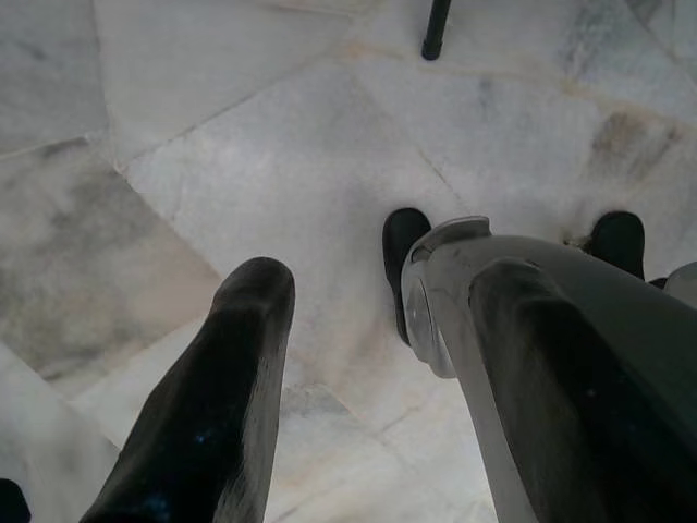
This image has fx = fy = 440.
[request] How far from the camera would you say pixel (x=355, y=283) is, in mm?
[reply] 602 mm
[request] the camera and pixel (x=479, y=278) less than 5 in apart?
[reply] yes
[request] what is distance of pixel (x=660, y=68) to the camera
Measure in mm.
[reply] 544 mm
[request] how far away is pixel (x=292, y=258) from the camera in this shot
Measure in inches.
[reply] 23 in
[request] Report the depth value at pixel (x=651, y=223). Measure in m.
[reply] 0.58 m
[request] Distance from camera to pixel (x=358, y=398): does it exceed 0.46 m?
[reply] yes
